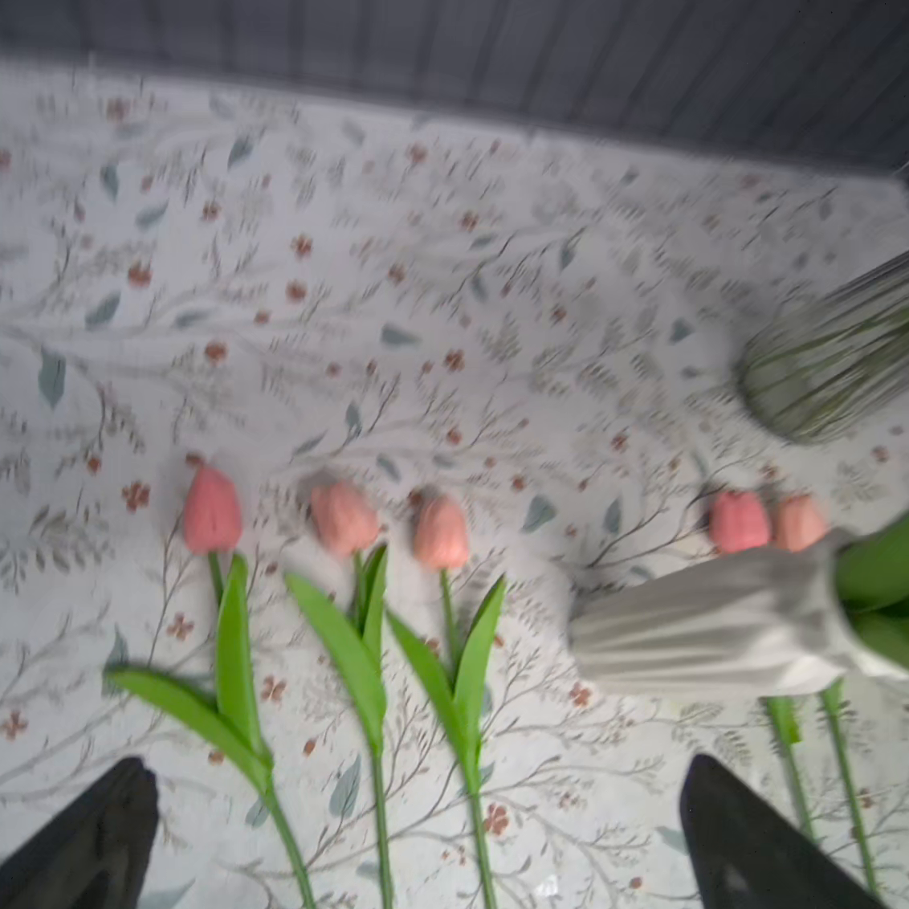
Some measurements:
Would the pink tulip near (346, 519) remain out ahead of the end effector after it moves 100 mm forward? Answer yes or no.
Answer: yes
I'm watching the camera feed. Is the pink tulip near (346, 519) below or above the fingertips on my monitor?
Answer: above
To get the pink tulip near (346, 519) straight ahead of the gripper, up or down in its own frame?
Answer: down
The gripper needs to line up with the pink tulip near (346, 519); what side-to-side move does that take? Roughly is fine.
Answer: left 39 mm
